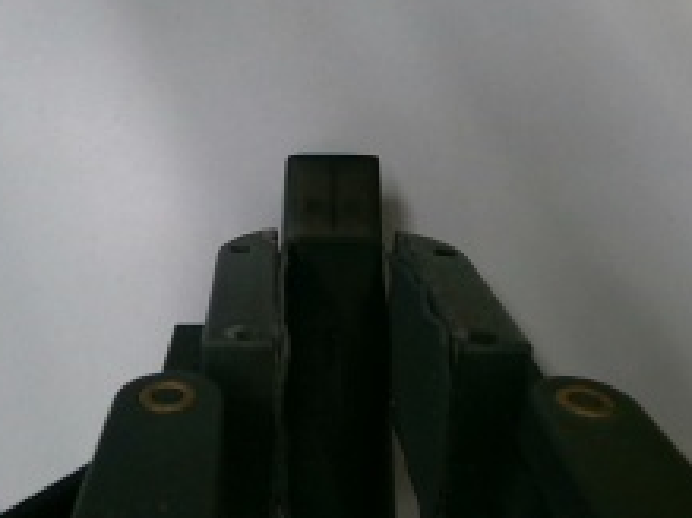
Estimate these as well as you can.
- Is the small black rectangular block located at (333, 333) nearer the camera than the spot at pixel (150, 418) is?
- no
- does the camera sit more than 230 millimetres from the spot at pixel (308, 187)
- no
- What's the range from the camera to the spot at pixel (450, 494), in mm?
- The depth of the spot at pixel (450, 494) is 75 millimetres.
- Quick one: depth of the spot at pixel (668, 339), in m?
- From where the picture was taken, the spot at pixel (668, 339) is about 0.124 metres away.
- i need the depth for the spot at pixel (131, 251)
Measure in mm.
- From the lens, the spot at pixel (131, 251) is about 123 millimetres away.
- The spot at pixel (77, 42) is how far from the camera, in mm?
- Relative to the camera, the spot at pixel (77, 42) sits at a depth of 136 millimetres.
